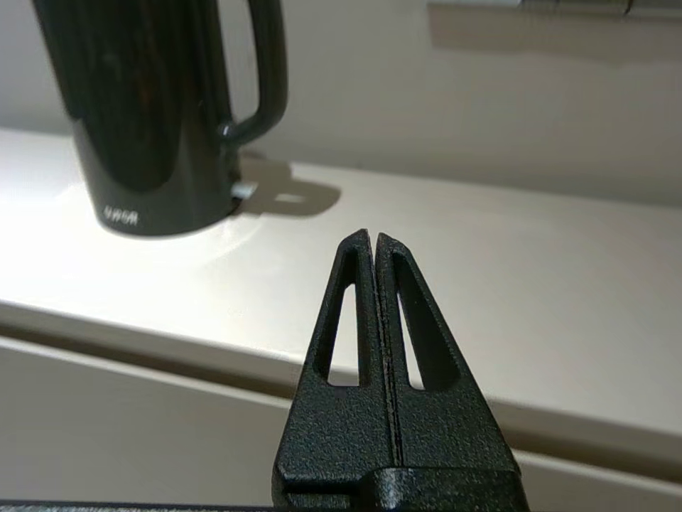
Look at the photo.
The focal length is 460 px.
(1) Of the two, the point at x=572, y=139 and the point at x=34, y=151, which one is farther back? Answer in a sentence.
Solution: Measured from the camera, the farther of the point at x=572, y=139 and the point at x=34, y=151 is the point at x=34, y=151.
(2) If you measured from the camera, would the point at x=158, y=259 or the point at x=89, y=328 be closer? Answer in a sentence.
Solution: Comparing the point at x=158, y=259 and the point at x=89, y=328, the smaller distance from the camera belongs to the point at x=89, y=328.
(3) Please tell me the depth of the point at x=40, y=318 as seen from the camera. Use meters. Answer in a sentence.
Solution: The point at x=40, y=318 sits 0.339 metres from the camera.
